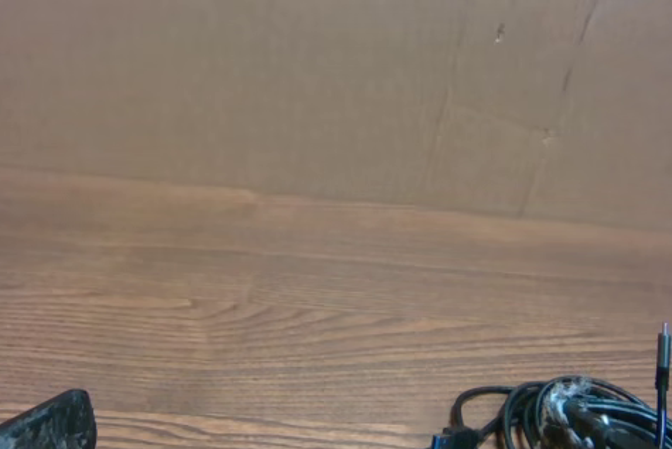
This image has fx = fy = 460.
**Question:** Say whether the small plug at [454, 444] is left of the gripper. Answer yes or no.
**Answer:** no

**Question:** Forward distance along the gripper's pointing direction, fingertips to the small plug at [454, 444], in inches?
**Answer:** approximately 5.0 inches

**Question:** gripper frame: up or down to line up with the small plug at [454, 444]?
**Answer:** down

